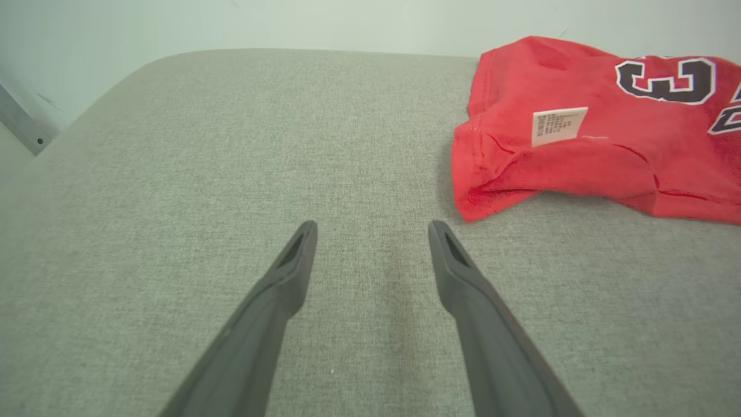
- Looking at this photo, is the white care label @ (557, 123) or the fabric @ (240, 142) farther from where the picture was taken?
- It would be the fabric.
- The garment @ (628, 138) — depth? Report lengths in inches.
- I'd estimate 6.5 inches.
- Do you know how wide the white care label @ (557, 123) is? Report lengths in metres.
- My estimate is 0.027 metres.
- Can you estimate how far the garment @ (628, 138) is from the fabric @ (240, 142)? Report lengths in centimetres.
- Straight line: 25.0 centimetres.
